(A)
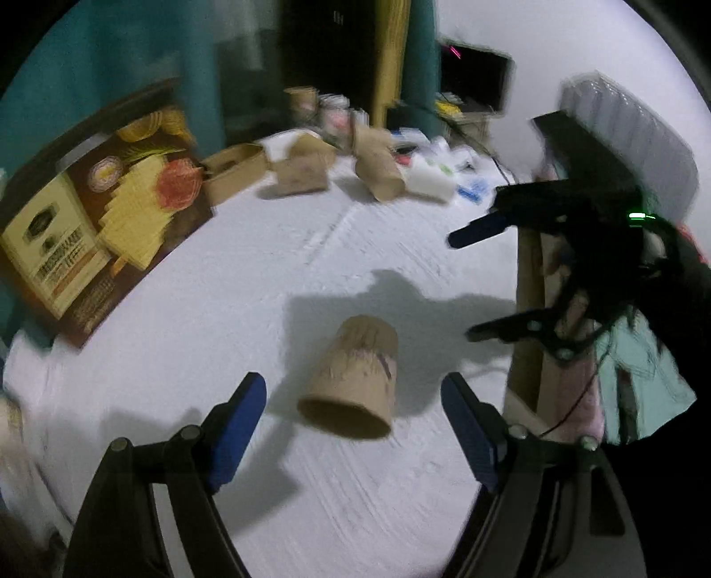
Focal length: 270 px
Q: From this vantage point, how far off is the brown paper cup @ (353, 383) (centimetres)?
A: 17.3 centimetres
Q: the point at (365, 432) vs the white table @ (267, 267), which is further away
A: the white table @ (267, 267)
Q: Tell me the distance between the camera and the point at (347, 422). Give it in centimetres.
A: 21.9 centimetres
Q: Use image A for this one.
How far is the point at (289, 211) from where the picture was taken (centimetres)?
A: 41.0 centimetres
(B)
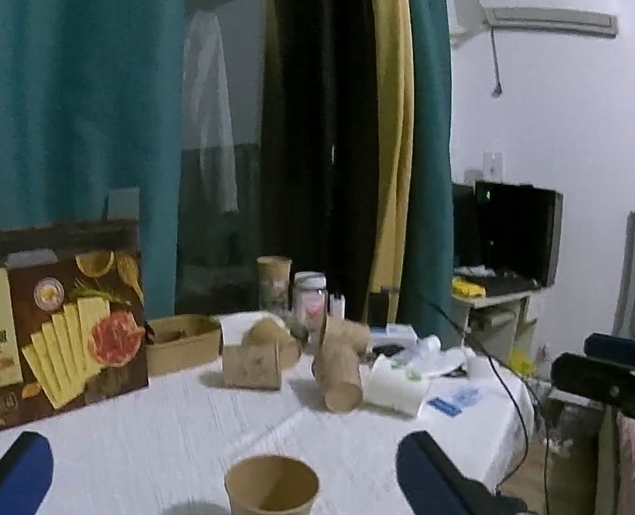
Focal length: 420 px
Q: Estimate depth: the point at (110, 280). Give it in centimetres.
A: 52.1 centimetres
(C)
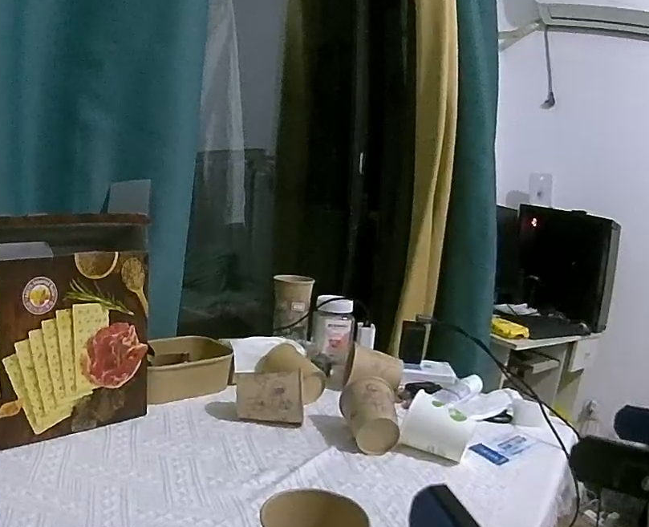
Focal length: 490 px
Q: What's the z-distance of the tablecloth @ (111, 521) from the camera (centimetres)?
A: 35.9 centimetres
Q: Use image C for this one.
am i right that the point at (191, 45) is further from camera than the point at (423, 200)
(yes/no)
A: no
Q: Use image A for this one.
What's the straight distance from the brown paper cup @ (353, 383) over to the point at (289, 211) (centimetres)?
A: 32.5 centimetres
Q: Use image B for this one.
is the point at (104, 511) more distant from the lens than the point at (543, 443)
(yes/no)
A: no
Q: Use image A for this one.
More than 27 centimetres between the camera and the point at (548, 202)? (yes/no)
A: no
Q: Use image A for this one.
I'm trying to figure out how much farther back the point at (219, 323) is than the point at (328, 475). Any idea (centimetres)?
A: 9.2 centimetres
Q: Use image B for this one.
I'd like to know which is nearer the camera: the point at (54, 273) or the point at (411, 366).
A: the point at (54, 273)
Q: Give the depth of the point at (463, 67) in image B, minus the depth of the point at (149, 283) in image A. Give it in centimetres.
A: 186.1 centimetres
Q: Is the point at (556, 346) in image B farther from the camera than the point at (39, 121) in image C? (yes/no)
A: yes
